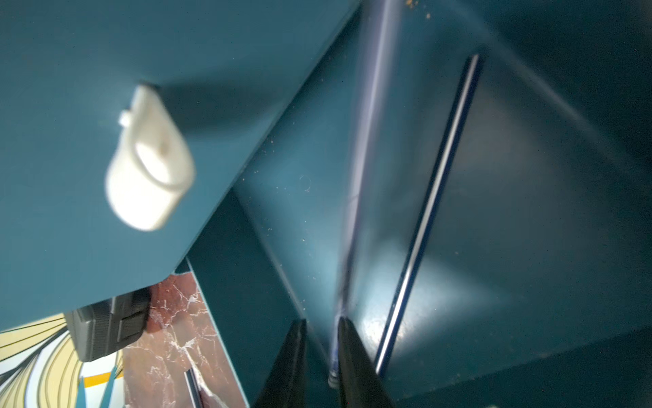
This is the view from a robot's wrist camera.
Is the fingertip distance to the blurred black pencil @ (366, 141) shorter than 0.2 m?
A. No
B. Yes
B
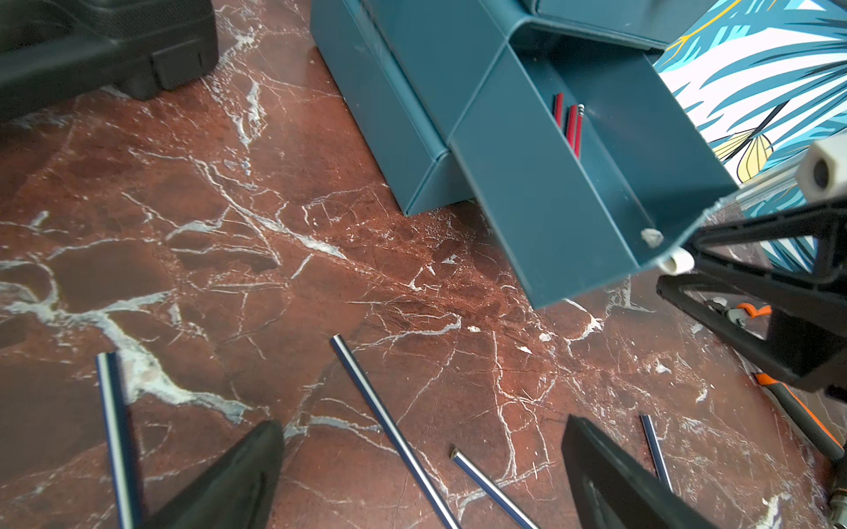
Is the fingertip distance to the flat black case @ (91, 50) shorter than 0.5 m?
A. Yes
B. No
A
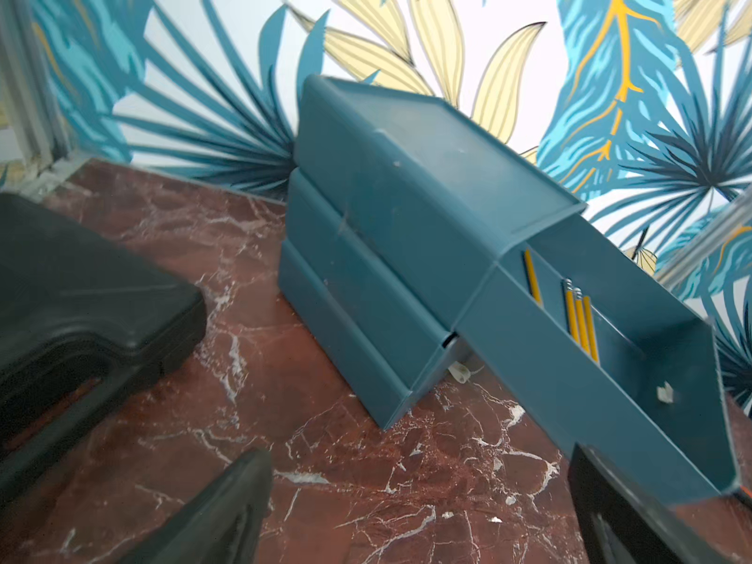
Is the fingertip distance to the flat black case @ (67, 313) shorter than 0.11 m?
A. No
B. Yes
A
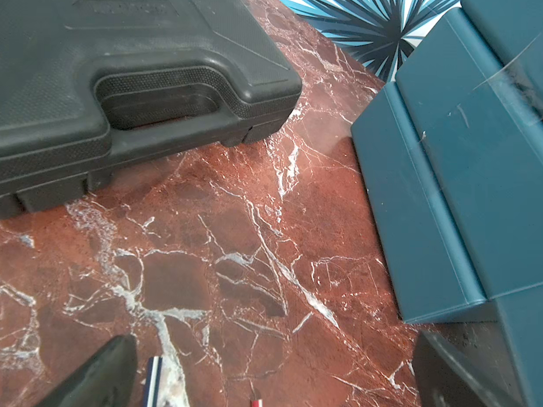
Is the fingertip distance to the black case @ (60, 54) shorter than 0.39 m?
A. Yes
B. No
A
